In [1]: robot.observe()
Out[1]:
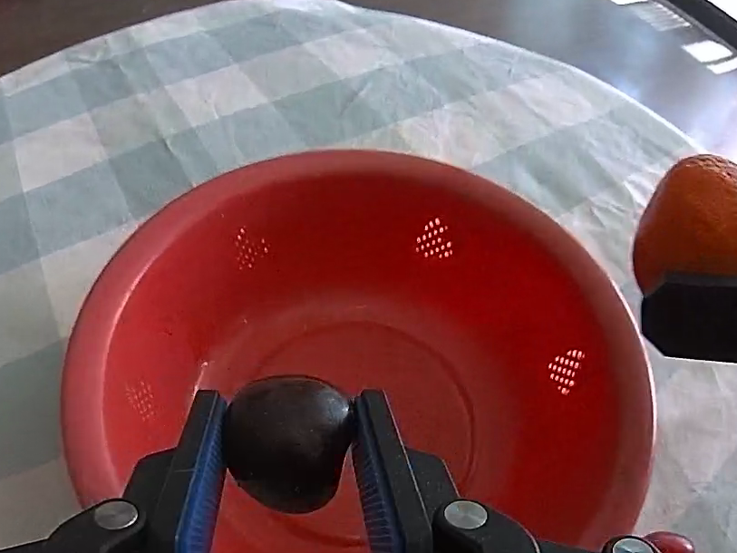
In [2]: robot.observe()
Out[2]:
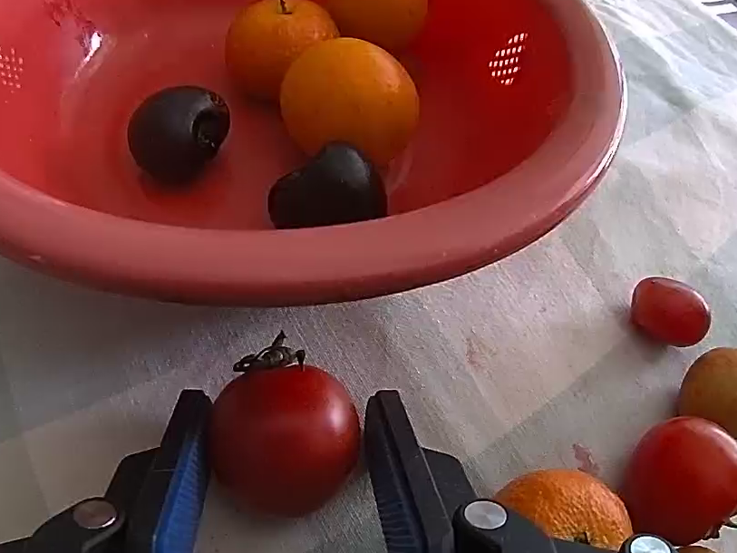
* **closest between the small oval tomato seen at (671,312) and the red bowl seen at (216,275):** the red bowl
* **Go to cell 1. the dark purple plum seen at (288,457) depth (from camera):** 10.5 centimetres
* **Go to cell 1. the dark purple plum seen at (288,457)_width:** 2.5 centimetres
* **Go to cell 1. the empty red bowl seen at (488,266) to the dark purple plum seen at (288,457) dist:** 15.2 centimetres
